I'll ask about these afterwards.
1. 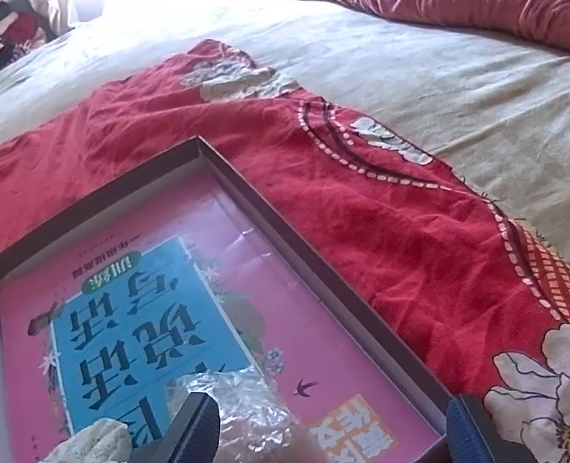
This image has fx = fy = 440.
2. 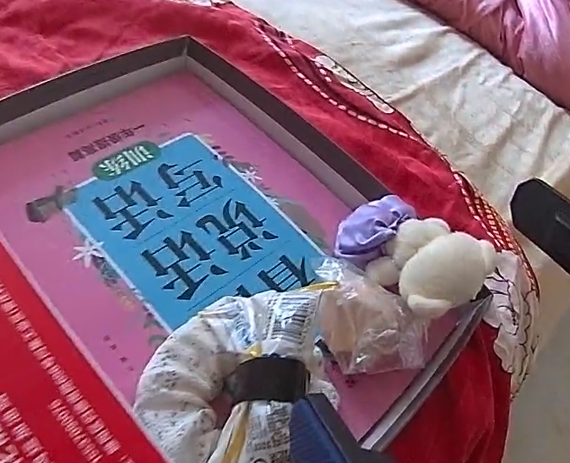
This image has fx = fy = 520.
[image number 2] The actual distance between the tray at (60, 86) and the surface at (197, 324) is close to eight inches.
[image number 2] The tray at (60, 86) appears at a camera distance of thirteen inches.
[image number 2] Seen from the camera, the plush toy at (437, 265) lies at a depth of eleven inches.
